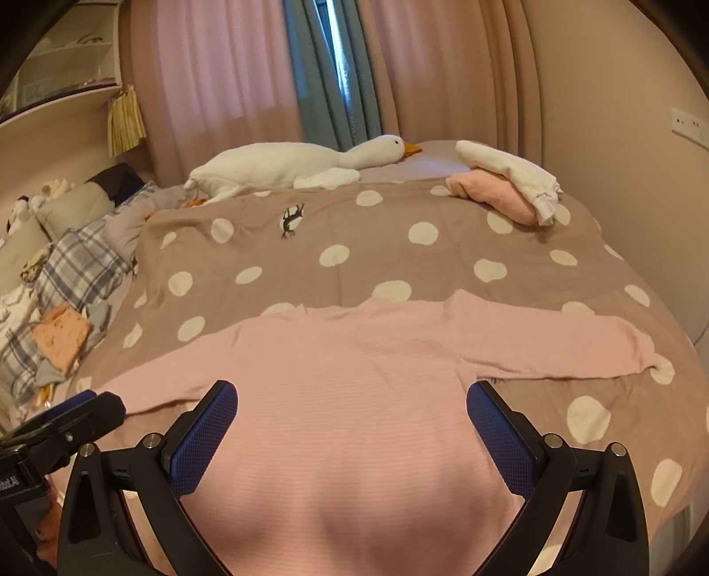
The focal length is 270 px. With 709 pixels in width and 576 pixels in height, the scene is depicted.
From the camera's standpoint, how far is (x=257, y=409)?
315 mm

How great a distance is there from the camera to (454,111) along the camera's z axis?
1042mm

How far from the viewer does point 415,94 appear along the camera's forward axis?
3.327ft

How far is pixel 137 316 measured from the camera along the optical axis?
0.547m

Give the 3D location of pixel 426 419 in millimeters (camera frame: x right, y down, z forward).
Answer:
(78, 125, 274)

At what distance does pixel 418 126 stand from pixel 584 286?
1.133 metres

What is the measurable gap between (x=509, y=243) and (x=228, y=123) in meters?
1.475

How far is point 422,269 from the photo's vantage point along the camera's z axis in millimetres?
498

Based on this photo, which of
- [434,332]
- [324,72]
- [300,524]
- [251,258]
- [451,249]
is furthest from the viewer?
[324,72]

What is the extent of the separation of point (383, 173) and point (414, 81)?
659 millimetres

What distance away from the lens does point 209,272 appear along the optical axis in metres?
0.614

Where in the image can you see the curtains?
[213,80]

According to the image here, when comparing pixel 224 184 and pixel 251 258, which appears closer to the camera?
pixel 251 258

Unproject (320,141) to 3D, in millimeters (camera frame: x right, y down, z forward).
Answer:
(-168, -814, 1187)

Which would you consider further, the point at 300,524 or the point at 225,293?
the point at 225,293

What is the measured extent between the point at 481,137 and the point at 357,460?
1.476 metres

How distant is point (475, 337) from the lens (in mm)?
343

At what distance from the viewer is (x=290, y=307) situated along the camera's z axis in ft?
1.577
